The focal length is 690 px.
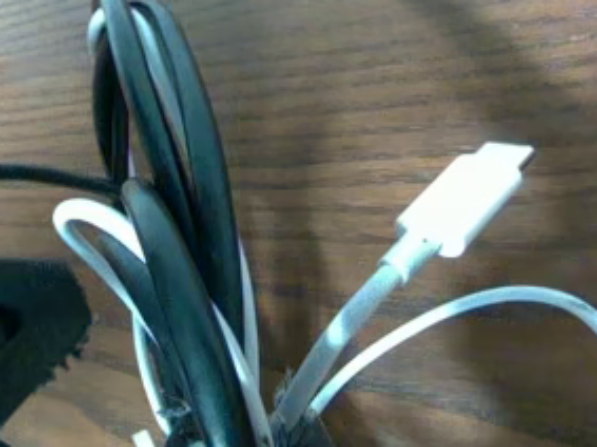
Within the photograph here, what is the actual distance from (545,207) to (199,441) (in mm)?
98

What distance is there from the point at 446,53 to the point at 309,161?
4.3 centimetres

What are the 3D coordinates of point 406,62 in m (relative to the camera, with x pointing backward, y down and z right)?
(-0.178, -0.041, 0.027)

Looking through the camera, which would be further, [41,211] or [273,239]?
[41,211]

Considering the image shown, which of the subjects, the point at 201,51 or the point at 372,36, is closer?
the point at 372,36

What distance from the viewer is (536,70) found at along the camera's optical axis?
0.531 feet

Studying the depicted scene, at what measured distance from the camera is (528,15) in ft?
0.547

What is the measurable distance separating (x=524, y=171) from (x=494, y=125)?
0.014 m

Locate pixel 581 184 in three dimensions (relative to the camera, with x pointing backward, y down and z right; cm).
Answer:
(-15.0, -0.8, 5.9)

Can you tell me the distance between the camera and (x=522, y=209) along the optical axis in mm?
155

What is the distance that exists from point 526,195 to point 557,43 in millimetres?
37

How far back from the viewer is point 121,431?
0.611 feet

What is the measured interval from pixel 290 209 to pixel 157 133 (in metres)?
0.079

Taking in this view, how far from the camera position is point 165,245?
9.0cm

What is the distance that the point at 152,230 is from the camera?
0.299 ft

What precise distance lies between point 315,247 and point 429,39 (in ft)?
0.197

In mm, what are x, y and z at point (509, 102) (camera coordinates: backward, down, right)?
(-163, -28, 48)

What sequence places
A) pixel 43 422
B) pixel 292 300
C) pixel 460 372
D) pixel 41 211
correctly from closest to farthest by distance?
pixel 460 372 → pixel 292 300 → pixel 43 422 → pixel 41 211

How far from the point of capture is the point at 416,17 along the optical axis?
18.0 cm

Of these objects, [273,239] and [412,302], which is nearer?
[412,302]

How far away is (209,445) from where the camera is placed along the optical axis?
0.257 feet

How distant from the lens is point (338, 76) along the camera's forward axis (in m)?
0.186

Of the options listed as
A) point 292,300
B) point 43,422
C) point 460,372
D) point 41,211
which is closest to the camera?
point 460,372
